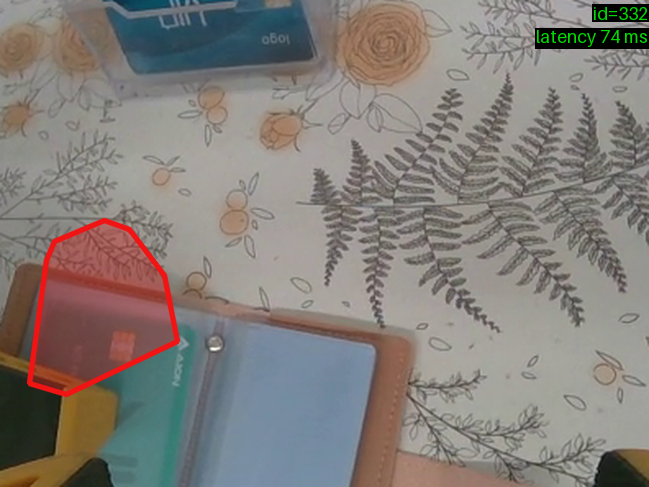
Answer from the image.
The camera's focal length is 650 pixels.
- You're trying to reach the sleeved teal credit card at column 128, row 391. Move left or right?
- left
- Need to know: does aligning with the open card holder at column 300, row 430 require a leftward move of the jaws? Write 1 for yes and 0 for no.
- 1
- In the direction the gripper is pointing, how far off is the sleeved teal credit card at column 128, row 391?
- 13.1 cm
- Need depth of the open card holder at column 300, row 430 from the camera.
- 24.0 cm
